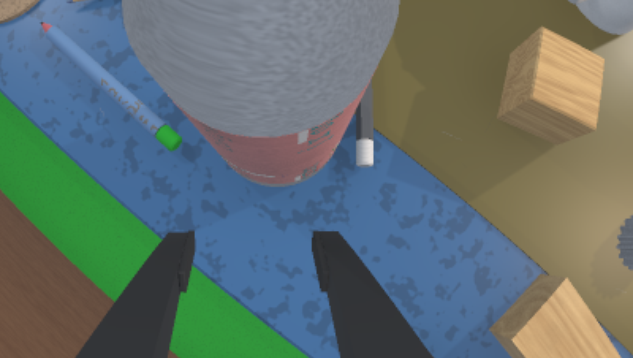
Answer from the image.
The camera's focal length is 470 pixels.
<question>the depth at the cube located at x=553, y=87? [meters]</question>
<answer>Around 0.219m.</answer>
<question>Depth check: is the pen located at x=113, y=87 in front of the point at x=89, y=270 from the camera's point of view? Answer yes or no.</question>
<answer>Yes.</answer>
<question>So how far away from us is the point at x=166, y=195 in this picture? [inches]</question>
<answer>Around 9.7in.</answer>
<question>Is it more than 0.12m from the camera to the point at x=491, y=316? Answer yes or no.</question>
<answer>Yes.</answer>
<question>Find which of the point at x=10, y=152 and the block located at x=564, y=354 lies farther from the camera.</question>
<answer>The point at x=10, y=152.</answer>
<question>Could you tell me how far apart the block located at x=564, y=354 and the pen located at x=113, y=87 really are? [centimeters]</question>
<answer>Around 29.0cm.</answer>
